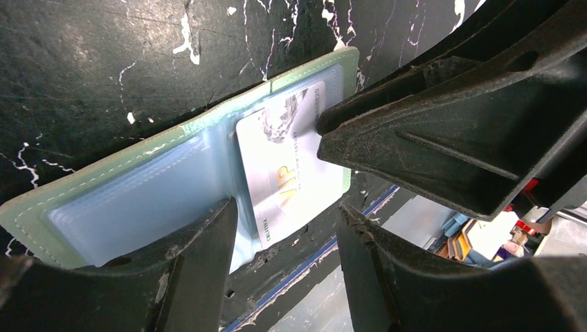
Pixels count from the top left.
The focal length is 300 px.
What depth would a depth sensor at the camera report for the spot at pixel (264,306)?
Close to 24.3 centimetres.
Less than 40 centimetres between the lens and the pale silver VIP card?
yes
How far into the scene is the spot at pixel (107,211), counting from the camera?
The camera is 10.4 centimetres from the spot at pixel (107,211).
